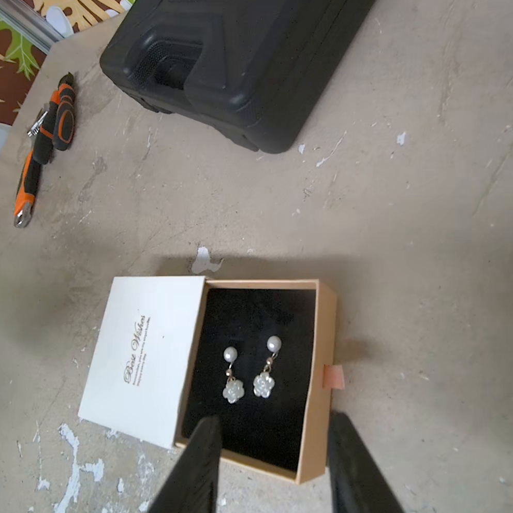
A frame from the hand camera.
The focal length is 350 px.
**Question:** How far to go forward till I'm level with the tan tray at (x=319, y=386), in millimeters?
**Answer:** 60 millimeters in the pointing direction.

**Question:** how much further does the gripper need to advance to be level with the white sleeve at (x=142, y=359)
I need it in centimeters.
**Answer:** The white sleeve at (x=142, y=359): 10.3 centimeters.

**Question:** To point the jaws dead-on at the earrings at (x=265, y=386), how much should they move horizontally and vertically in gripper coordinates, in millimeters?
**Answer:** The gripper should go 4 millimeters left and 61 millimeters down.

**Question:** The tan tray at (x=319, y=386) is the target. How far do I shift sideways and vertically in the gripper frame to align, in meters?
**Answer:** Shift 0.023 meters right and 0.049 meters down.

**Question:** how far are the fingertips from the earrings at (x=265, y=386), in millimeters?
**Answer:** Around 93 millimeters, I'd say.

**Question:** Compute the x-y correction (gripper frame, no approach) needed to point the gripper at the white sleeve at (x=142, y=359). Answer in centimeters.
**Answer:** Shift 8.3 centimeters left and 7.5 centimeters down.

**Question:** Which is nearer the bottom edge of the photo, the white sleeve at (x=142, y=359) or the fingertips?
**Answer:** The fingertips are nearer the bottom of the photo than the white sleeve at (x=142, y=359).

